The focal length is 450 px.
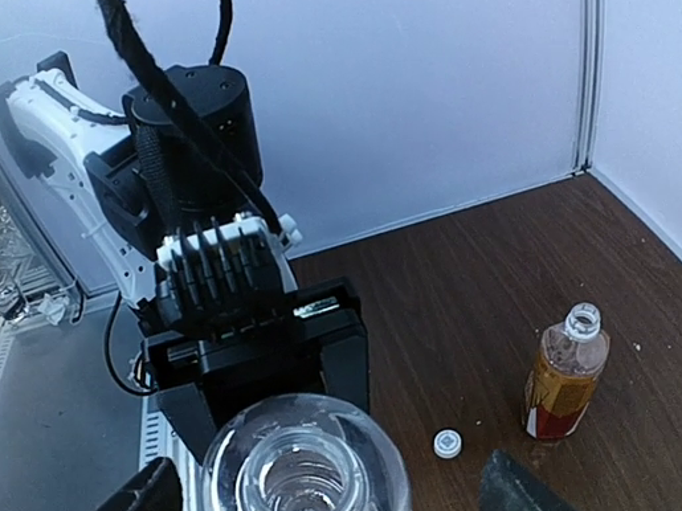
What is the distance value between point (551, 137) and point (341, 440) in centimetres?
80.4

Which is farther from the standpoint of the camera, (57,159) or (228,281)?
(57,159)

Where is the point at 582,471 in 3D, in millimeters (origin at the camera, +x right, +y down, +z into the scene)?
(261, 233, 399)

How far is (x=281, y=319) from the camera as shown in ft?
0.59

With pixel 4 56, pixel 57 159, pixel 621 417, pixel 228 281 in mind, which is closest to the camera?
pixel 228 281

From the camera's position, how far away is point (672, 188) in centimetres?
58.3

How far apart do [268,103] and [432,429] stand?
0.48 metres

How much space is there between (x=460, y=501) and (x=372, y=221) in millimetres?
493

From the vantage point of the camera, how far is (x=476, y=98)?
0.69 meters

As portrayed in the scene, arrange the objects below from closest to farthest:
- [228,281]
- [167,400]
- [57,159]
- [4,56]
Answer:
[228,281]
[167,400]
[57,159]
[4,56]

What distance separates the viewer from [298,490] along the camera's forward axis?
11.4 centimetres

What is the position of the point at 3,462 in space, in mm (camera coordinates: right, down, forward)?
(-517, 326, 505)

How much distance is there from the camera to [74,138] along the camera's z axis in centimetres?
28.5

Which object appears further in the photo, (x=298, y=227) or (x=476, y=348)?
(x=298, y=227)

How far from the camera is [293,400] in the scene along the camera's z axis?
140mm

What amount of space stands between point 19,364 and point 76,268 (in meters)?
0.21

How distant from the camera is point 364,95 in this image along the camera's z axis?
64.4 centimetres

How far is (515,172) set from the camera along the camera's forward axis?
79.7 cm

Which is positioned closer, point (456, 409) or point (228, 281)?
point (228, 281)

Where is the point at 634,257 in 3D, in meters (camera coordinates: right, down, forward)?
(0.455, 0.006, 0.594)

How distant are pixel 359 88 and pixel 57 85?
1.400ft

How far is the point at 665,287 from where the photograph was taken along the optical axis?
1.768 feet

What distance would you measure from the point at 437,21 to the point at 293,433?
2.073 feet
